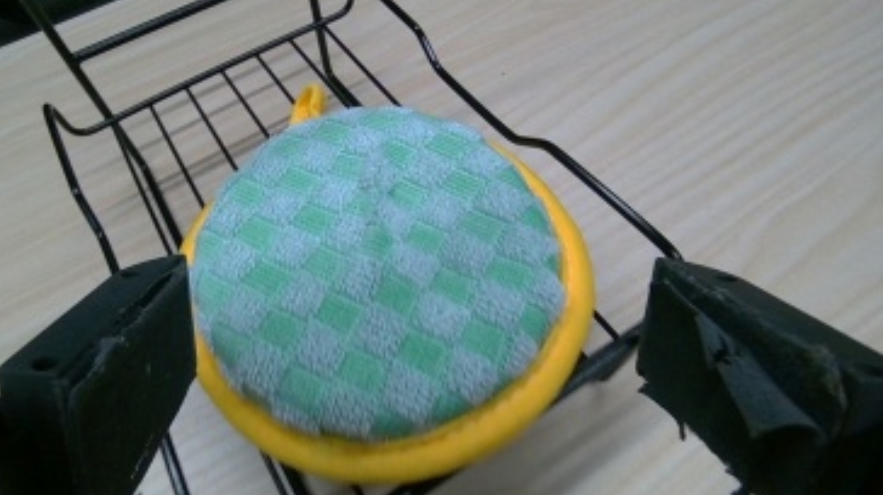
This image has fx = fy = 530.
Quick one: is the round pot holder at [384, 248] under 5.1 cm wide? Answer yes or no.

no

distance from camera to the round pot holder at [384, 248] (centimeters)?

14.2 cm

